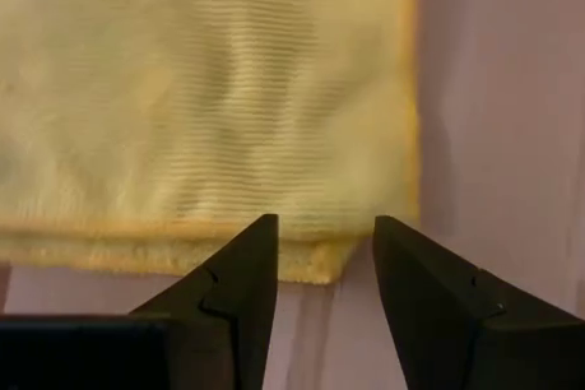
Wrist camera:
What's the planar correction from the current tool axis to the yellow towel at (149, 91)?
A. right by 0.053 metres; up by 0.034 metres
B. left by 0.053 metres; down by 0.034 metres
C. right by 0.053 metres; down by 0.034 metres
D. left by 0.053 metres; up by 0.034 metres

D

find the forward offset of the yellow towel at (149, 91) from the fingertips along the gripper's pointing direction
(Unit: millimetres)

24 millimetres

